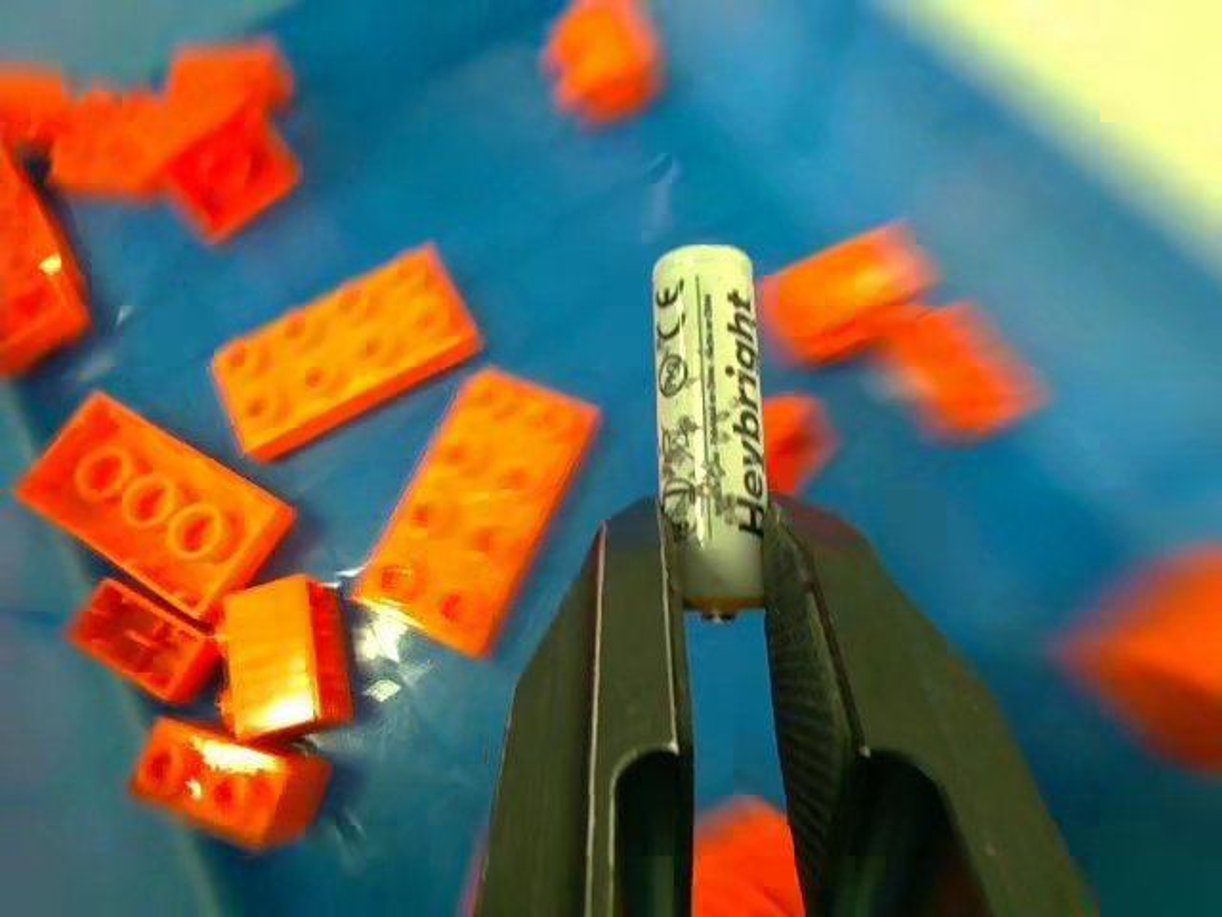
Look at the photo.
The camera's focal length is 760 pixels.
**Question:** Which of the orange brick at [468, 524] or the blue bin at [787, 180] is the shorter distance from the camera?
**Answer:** The orange brick sits closer.

